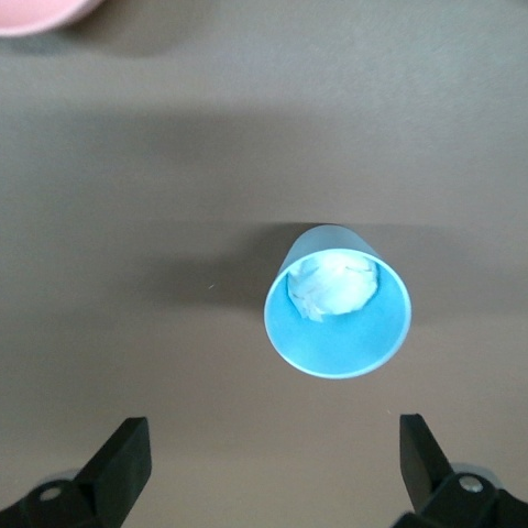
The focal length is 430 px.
Would lining up on the cup at <341, 347> mean heading right? (Y/N)
Y
Would lining up on the pink bowl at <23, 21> mean heading right? (Y/N)
N
In the wrist cam, what up/down offset separates the end effector's pointing axis from the pink bowl?
up: 7.1 inches
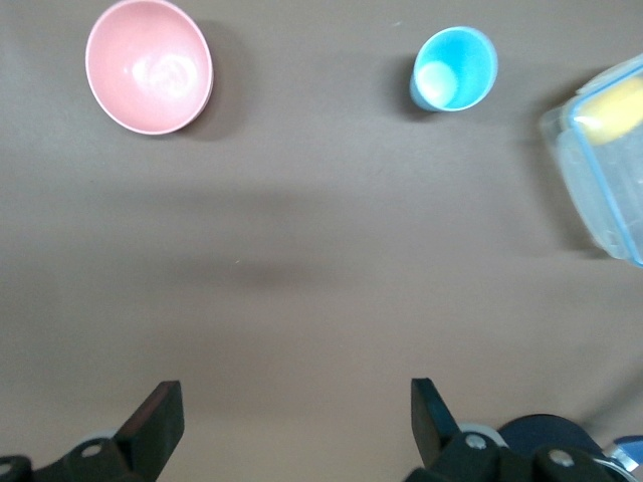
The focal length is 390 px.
Would lining up on the pink bowl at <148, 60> mean heading right? (Y/N)
N
Would lining up on the cup mean heading right? (Y/N)
Y
In the wrist cam, what up/down offset separates the end effector's pointing axis from the cup?
up: 8.8 inches
